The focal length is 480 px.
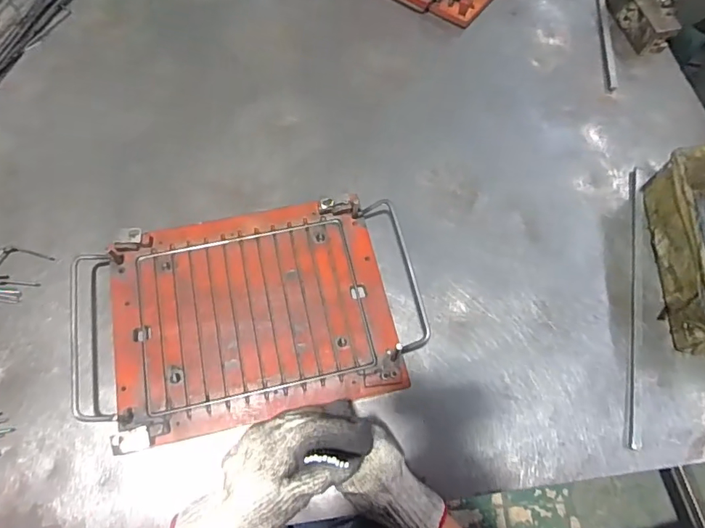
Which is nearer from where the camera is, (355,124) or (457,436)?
(457,436)

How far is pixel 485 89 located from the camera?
687mm

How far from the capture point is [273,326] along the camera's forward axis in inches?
20.91

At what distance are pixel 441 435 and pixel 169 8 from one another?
2.464 ft

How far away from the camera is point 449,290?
1.878 ft

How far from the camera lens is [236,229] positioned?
0.574 meters

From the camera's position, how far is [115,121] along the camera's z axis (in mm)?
624

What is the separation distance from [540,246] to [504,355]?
0.153m

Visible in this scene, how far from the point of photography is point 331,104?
67.0 centimetres

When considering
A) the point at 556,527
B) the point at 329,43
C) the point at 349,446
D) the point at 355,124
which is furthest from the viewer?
the point at 556,527

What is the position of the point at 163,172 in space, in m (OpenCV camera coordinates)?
(-0.245, -0.119, 0.616)

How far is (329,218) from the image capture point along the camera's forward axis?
58.5 cm

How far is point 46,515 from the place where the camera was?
0.462 meters

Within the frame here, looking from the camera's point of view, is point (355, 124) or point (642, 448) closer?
point (642, 448)

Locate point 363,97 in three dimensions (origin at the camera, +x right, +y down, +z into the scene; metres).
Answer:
(0.015, -0.236, 0.677)

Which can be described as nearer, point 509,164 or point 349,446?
point 349,446

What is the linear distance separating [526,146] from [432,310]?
27.7cm

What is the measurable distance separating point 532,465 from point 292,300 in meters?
0.309

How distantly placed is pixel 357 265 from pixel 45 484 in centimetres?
39.2

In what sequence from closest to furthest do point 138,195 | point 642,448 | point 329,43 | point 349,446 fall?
point 349,446 < point 642,448 < point 138,195 < point 329,43

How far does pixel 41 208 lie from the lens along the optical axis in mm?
590

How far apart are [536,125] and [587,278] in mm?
233

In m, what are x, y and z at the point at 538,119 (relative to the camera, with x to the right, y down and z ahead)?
(0.263, -0.205, 0.683)
